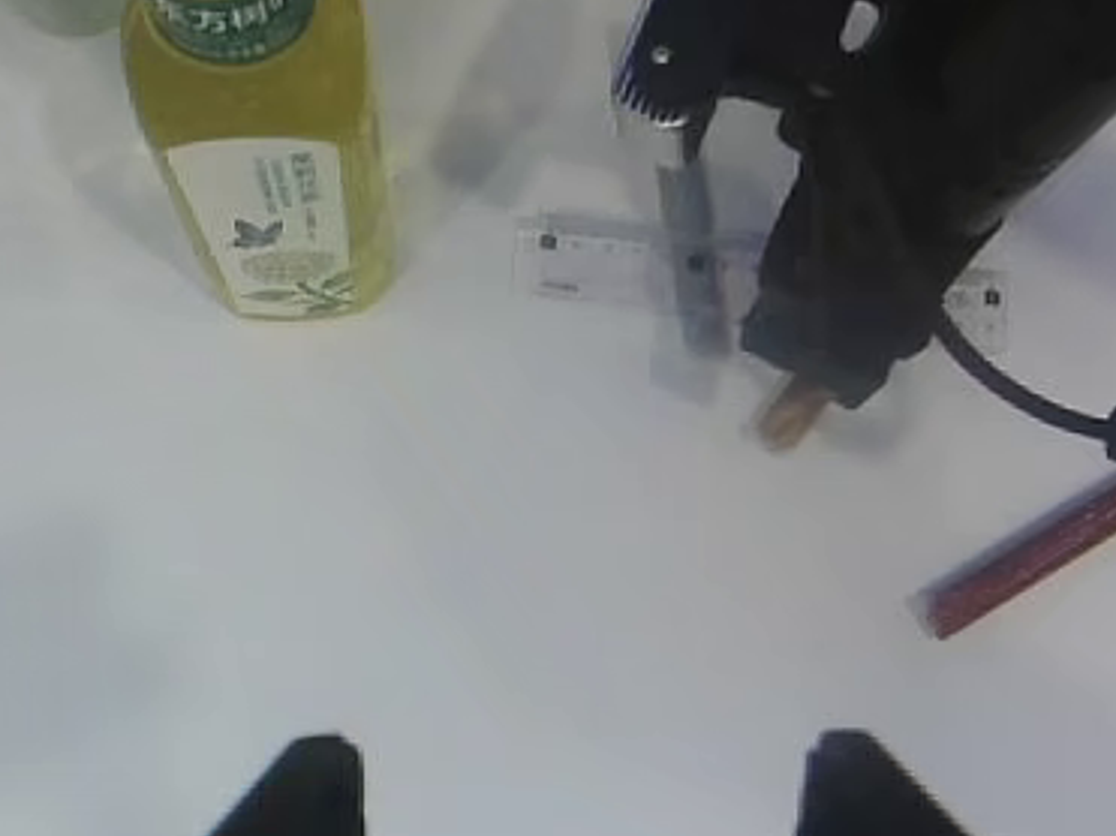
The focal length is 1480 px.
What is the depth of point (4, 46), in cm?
51.7
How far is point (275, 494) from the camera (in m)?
0.477
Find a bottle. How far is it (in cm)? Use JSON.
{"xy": [248, 73], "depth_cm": 35.8}
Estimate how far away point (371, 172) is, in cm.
41.8
